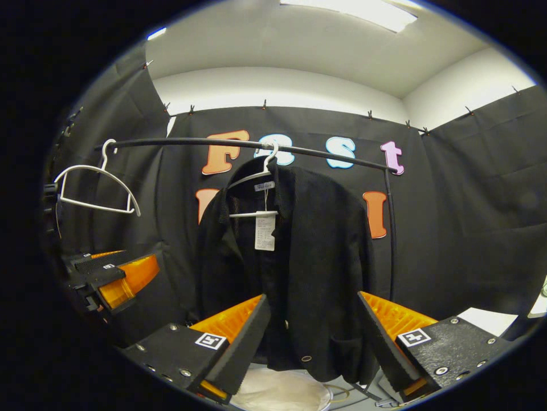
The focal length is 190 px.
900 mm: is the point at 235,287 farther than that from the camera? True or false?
False.

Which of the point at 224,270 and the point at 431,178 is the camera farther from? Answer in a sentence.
Between the point at 224,270 and the point at 431,178, the more distant from the lens is the point at 431,178.

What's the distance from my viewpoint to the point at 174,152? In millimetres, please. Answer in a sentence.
The distance from the camera to the point at 174,152 is 1045 mm.

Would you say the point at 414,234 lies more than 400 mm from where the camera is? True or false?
True.

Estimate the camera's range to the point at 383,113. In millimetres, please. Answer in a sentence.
The point at 383,113 appears at a camera distance of 1813 mm.

